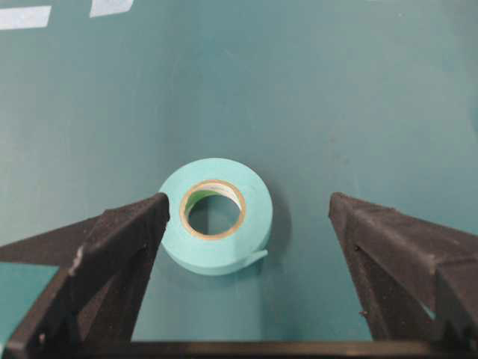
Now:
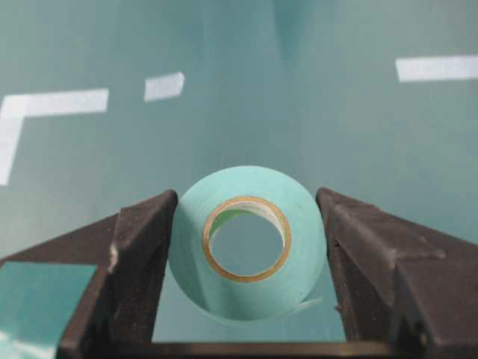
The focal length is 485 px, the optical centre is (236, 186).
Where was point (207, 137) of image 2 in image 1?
[157, 54]
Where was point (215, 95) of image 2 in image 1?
[168, 12]
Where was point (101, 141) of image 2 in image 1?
[39, 58]
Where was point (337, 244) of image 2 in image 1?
on the gripper
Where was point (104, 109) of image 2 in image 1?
[44, 25]
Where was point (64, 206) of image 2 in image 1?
out of view
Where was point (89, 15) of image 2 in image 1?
out of view
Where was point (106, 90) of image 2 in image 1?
[48, 7]
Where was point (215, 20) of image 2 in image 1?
out of view
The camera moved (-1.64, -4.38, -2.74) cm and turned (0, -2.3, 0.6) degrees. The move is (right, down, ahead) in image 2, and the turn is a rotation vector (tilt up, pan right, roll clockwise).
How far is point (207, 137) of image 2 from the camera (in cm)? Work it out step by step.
Match in image 1: (157, 54)
Lens distortion: small
Without the rotation = (157, 54) rotated by (0, 2.3, -0.6) degrees = (175, 55)
Parallax in y = 55 - 137 = -82 px
Pixels from centre = 55 - 186 = -131 px
Depth = (focal length · move down - pixels from centre · move ahead) / parallax = (485 · (-4.38) - (-131) · (-2.74)) / (-82) = (-2124.3 - 358.94) / (-82) = -2483.24 / (-82) = 30.3 cm
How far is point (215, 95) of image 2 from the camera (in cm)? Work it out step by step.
Match in image 1: (168, 12)
Lens distortion: small
Without the rotation = (168, 12) rotated by (0, 2.3, -0.6) degrees = (186, 13)
Parallax in y = 13 - 95 = -82 px
Pixels from centre = 13 - 186 = -173 px
Depth = (focal length · move down - pixels from centre · move ahead) / parallax = (485 · (-4.38) - (-173) · (-2.74)) / (-82) = (-2124.3 - 474.02) / (-82) = -2598.32 / (-82) = 31.7 cm
